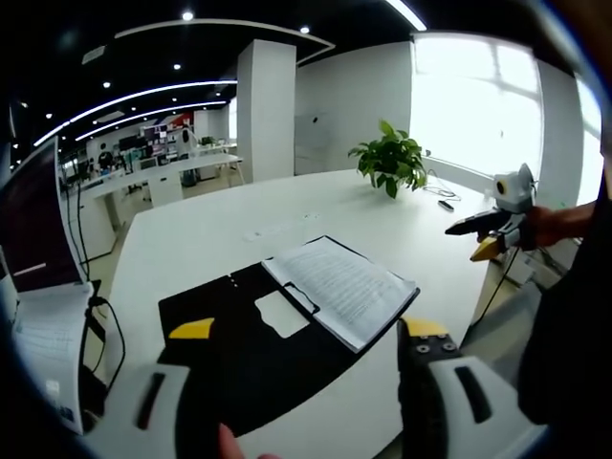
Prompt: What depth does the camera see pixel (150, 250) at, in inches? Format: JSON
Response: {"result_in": 19.7}

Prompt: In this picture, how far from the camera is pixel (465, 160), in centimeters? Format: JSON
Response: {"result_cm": 171.3}

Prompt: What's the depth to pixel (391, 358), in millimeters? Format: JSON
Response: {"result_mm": 256}

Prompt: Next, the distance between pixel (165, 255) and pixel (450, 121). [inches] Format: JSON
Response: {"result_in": 108.5}

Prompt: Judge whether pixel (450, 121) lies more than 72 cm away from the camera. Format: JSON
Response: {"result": true}

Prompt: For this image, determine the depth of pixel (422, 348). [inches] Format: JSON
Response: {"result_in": 2.8}

